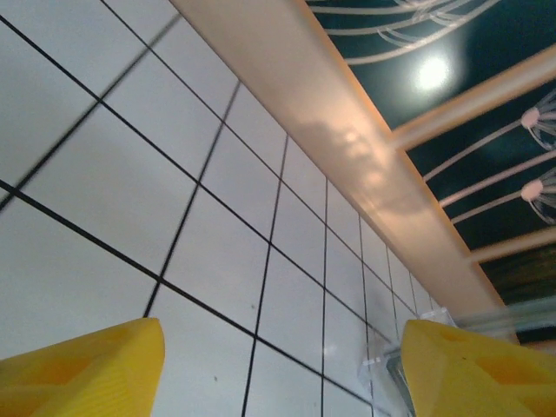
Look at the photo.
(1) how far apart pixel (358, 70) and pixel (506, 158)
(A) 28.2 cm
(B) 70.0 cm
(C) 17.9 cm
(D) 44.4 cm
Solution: (A)
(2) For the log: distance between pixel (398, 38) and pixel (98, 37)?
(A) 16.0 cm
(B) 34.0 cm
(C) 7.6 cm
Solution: (B)
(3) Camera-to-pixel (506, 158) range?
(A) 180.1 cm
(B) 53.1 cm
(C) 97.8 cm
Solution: (B)
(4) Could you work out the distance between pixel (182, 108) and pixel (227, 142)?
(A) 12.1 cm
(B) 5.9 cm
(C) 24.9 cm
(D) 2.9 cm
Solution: (B)
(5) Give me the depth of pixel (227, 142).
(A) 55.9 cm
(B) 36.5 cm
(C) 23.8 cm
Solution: (B)
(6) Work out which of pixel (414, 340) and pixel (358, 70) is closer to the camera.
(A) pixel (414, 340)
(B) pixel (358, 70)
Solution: (A)
